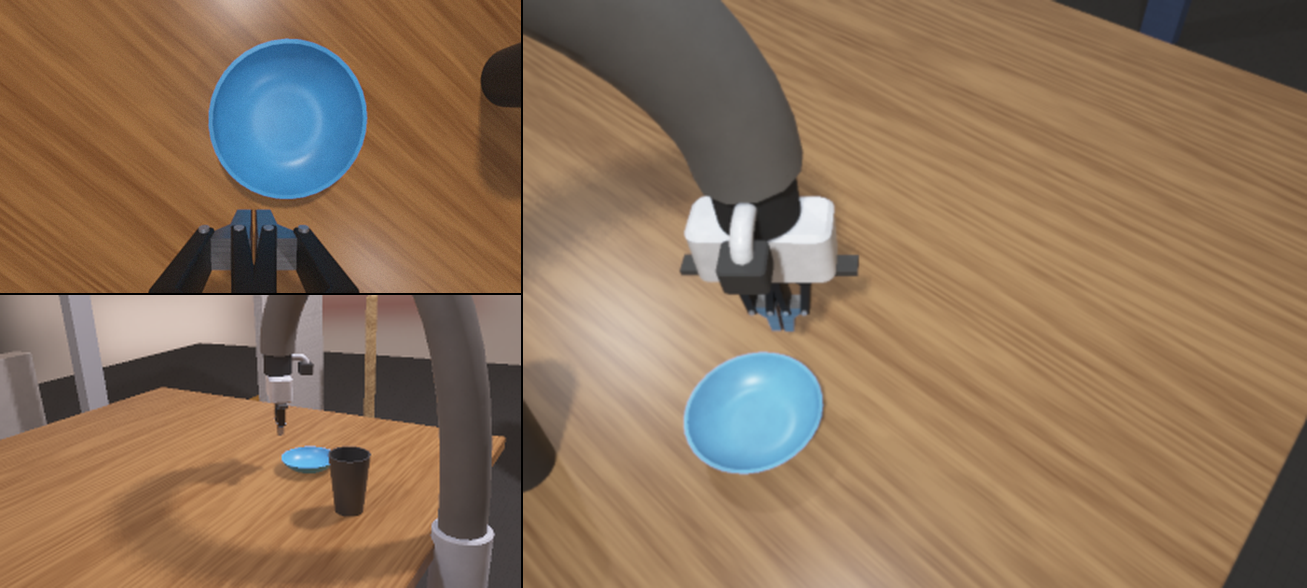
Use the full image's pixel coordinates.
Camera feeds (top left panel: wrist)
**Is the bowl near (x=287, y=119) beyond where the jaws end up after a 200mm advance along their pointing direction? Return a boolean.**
False

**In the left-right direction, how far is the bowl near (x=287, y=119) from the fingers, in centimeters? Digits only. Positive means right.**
2.8

